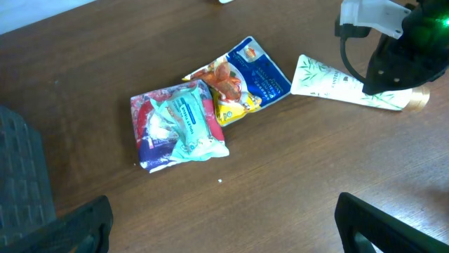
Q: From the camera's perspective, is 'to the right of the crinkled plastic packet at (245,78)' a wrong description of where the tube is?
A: no
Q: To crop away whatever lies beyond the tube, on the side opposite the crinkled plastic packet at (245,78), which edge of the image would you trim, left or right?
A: right
